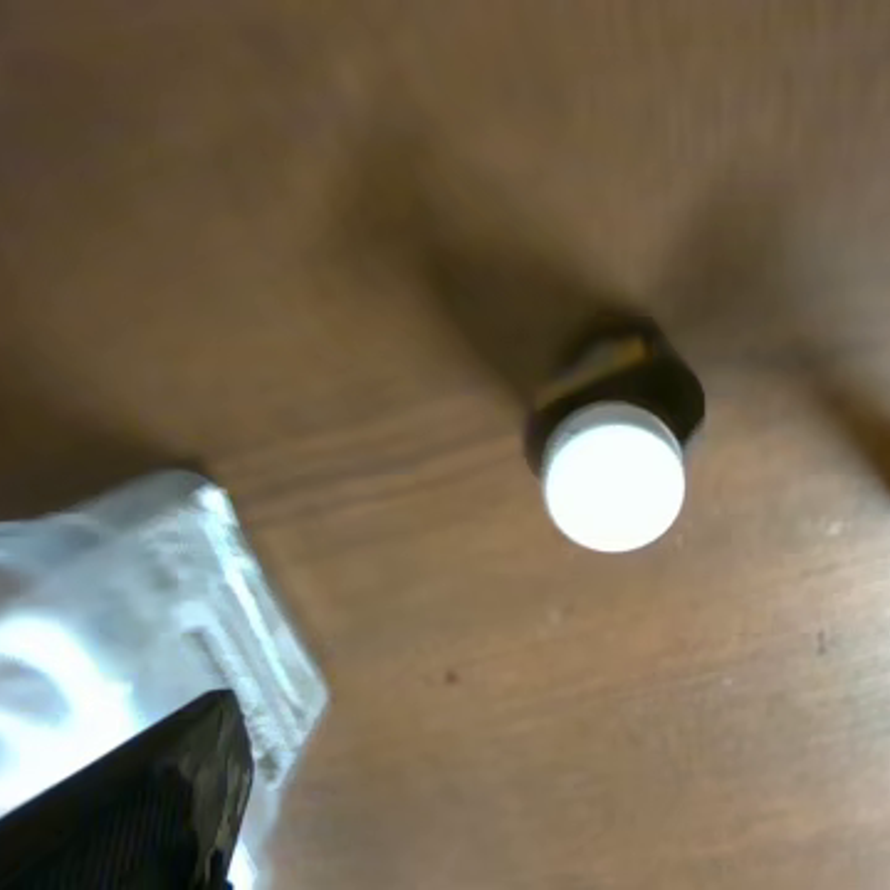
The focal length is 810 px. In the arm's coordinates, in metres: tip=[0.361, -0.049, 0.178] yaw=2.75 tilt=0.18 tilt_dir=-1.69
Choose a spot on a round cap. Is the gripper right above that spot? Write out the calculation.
Round cap: at (614, 456)
Going straight down, the gripper lands at: (586, 512)
Error right in the picture ~ 0.005 m
Error up in the picture ~ 0.013 m
Picture right, in the arm's axes = (cos(yaw), sin(yaw)) = (cos(2.75), sin(2.75)) = (-0.924, 0.382)
Picture up, in the arm's axes = (-sin(yaw), cos(yaw)) = (-0.382, -0.924)
Move = error right * picture right + error up * picture up = 0.005 * (-0.924, 0.382) + 0.013 * (-0.382, -0.924) = (-0.010, -0.010) m
Target = tip + move = (0.361, -0.049) + (-0.010, -0.010) = (0.351, -0.059) m
Distance to move = sqrt((-0.010)**2 + (-0.010)**2) = 0.014 m
Lined up (within 0.02 m)? 0.014 < 0.02, so yes
